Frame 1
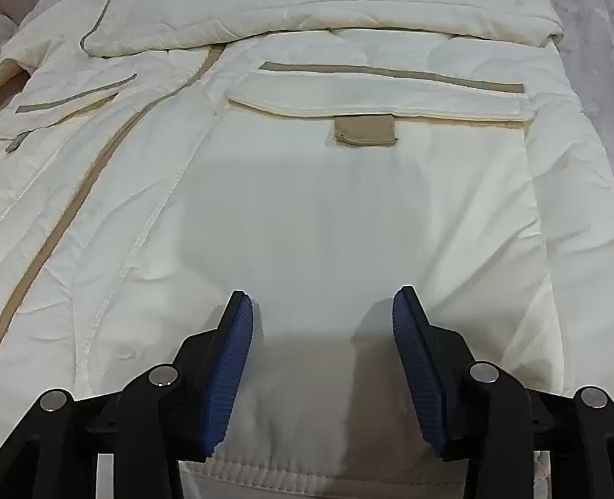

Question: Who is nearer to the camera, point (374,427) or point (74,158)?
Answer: Point (374,427)

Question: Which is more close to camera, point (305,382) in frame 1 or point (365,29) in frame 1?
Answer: Point (305,382) in frame 1

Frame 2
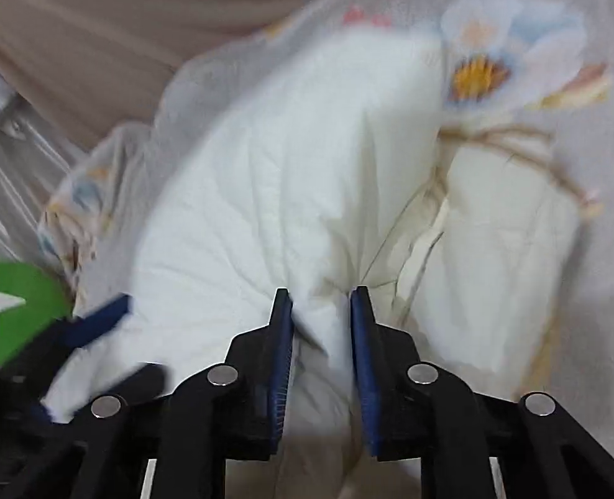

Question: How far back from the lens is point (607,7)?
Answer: ~0.169 m

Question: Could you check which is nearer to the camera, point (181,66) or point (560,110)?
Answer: Point (560,110)

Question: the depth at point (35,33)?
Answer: ~0.585 m

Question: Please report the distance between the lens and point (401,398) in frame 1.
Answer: ~0.093 m

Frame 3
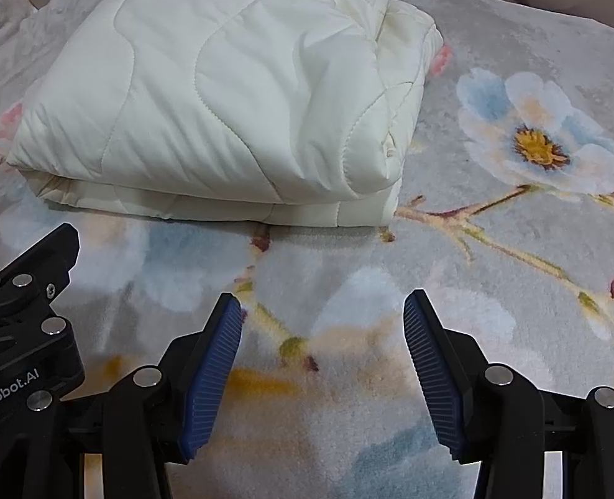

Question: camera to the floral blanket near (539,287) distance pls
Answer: ~0.195 m

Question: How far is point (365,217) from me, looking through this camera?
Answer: ~0.201 m

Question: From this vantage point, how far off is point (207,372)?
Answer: ~0.089 m

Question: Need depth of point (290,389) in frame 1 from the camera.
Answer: ~0.100 m

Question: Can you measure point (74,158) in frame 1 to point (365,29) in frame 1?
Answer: ~0.190 m

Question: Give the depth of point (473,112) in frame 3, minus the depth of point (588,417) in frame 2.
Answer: 0.173 m

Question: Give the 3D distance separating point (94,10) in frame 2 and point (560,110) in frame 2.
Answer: ~0.775 m

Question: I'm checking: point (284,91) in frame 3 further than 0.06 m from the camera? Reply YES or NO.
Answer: YES

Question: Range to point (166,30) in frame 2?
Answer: ~0.601 m

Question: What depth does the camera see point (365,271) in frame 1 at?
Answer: ~0.119 m

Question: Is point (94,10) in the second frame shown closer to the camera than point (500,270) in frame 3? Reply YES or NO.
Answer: NO

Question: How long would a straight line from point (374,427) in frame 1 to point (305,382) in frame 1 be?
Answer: ~0.023 m

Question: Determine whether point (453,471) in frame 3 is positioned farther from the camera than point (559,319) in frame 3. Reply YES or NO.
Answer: NO

